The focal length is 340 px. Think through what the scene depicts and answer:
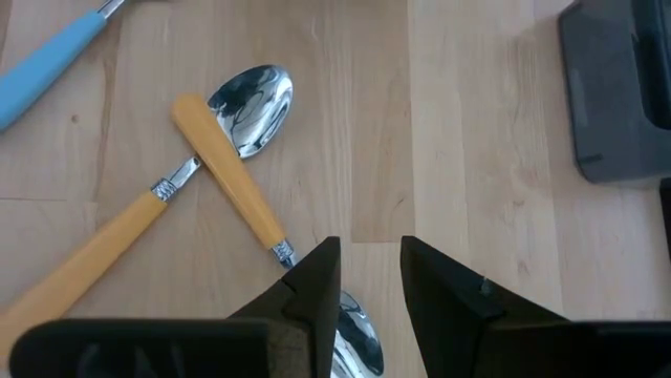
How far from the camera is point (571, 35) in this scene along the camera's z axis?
315mm

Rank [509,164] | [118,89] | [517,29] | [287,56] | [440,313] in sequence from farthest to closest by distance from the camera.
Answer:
[517,29]
[509,164]
[287,56]
[118,89]
[440,313]

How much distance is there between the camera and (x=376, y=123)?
236 mm

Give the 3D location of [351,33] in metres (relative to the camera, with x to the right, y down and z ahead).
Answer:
(0.010, -0.112, 0.241)

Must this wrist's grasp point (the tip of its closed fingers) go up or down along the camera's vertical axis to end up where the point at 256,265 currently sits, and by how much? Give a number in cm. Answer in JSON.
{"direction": "down", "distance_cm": 2.4}

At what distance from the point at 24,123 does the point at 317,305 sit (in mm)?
189

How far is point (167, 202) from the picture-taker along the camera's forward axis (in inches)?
6.92

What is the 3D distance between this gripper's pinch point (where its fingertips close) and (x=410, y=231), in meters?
0.130

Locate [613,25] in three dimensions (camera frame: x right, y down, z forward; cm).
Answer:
(23.1, -13.8, 28.2)

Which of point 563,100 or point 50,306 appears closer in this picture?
point 50,306

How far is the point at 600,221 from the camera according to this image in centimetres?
30.6

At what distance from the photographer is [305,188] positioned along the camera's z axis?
211 mm

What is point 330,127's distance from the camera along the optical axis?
8.79 inches

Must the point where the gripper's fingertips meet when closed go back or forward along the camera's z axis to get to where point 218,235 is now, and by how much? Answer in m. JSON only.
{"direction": "forward", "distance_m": 0.079}

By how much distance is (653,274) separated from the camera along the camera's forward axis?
32.0 cm

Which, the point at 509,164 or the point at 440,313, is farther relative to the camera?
the point at 509,164

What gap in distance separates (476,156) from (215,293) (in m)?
0.209

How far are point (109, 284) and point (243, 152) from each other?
0.094m

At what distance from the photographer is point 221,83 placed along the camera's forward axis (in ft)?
0.663

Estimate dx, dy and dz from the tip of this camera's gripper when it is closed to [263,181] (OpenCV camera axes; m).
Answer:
(-0.055, -0.024, 0.093)

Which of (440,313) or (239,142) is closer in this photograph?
(440,313)

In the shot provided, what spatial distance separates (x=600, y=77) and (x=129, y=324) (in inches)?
14.61

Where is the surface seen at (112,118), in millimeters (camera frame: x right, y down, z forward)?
(-120, -38, 178)

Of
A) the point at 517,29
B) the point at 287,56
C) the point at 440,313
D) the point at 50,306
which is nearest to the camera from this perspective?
the point at 440,313

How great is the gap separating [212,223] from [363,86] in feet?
0.443

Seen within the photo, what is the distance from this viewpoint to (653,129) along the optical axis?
25.0 centimetres

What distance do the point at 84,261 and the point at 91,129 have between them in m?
0.067
